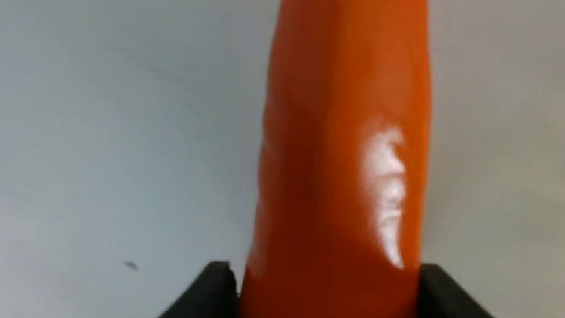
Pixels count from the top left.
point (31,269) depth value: 154 millimetres
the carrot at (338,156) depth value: 86 millimetres
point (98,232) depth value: 145 millimetres
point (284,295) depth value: 88 millimetres
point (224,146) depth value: 129 millimetres
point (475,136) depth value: 118 millimetres
